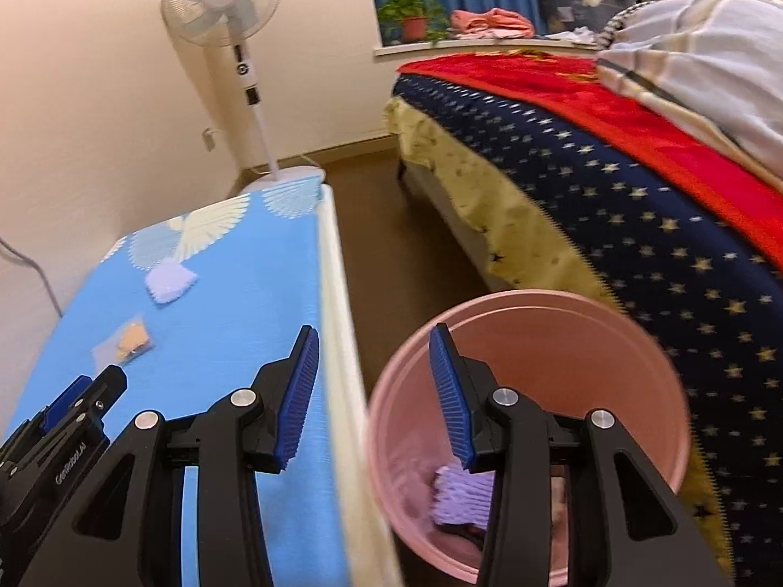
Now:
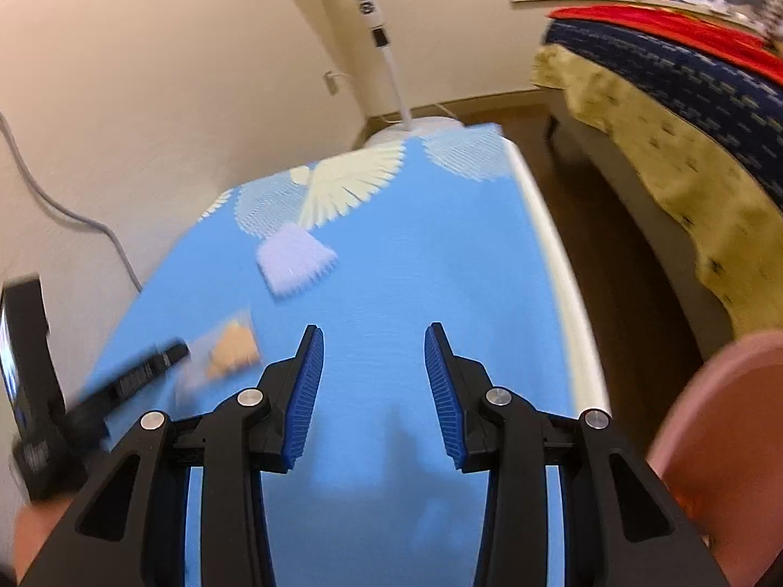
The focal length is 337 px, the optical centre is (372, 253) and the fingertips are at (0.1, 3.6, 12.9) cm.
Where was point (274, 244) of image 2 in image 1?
[157, 272]
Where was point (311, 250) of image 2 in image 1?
[181, 274]
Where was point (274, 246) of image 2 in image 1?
[157, 274]
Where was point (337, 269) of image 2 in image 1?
[197, 284]
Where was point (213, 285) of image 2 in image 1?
[116, 305]
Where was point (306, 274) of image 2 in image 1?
[178, 289]
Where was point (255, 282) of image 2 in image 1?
[143, 299]
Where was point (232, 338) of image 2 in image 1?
[132, 333]
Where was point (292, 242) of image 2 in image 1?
[169, 270]
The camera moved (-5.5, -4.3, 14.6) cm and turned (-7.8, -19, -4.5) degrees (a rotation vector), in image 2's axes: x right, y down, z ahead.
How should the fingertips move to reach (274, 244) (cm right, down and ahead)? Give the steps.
In image 1: (157, 272)
Lens distortion: noticeable, but triangulation still works here
Without the rotation = (157, 272) rotated by (7.8, 19, 4.5) degrees = (291, 216)
Shift in y = 216 - 244 = -28 px
Pixels from centre = 216 - 253 = -37 px
Depth = (focal length * move down - pixels from centre * move ahead) / shift = (337 * (-4.3) - (-37) * 14.6) / (-28) = (-1449.1 - (-540.2)) / (-28) = -908.9 / (-28) = 32.5 cm
Right of the camera ~ -9.8 cm
Down from the camera ~ -0.9 cm
From the fingertips = (right, down, depth) - fingertips = (-9.8, -0.9, 32.5) - (0.1, 3.6, 12.9) = (-9.9, -4.5, 19.6) cm
Between the fingers? no
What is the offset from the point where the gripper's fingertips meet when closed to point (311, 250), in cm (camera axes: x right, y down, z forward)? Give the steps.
In image 1: (181, 274)
Lens distortion: noticeable, but triangulation still works here
Without the rotation = (181, 274) rotated by (7.8, 19, 4.5) degrees = (310, 219)
Shift in y = 219 - 250 = -31 px
Pixels from centre = 219 - 253 = -34 px
Depth = (focal length * move down - pixels from centre * move ahead) / shift = (337 * (-4.3) - (-34) * 14.6) / (-31) = (-1449.1 - (-496.4)) / (-31) = -952.7 / (-31) = 30.7 cm
Right of the camera ~ -5.7 cm
Down from the camera ~ -0.4 cm
From the fingertips = (right, down, depth) - fingertips = (-5.7, -0.4, 30.7) - (0.1, 3.6, 12.9) = (-5.8, -4.0, 17.8) cm
Between the fingers? no
